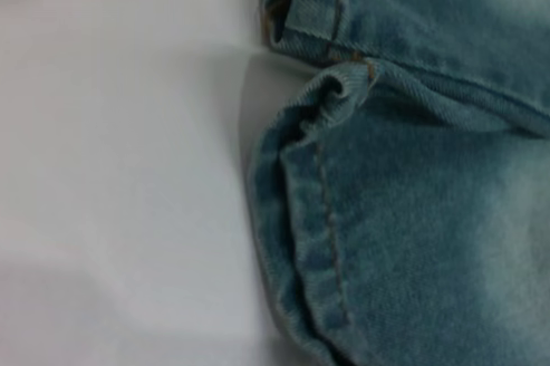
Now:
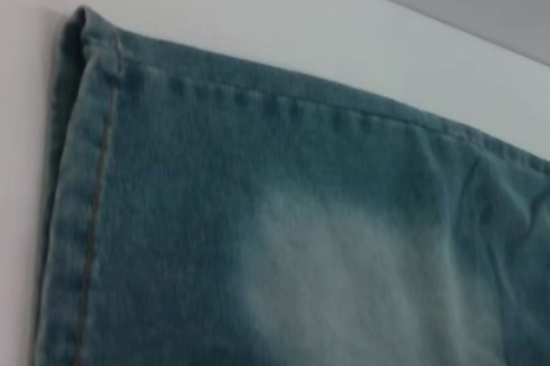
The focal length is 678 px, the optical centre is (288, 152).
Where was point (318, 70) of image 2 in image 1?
out of view
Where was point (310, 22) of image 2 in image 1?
out of view
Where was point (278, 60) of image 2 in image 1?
out of view
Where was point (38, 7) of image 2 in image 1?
out of view
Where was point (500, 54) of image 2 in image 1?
out of view
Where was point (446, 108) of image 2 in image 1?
out of view
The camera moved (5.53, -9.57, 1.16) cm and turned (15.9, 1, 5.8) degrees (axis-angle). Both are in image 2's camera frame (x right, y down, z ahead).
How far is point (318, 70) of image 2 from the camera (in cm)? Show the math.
In image 1: out of view, so can't triangulate
Depth by eye: about 37.1 cm
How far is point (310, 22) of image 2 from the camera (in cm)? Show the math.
In image 1: out of view, so can't triangulate
Depth by eye: about 38.5 cm
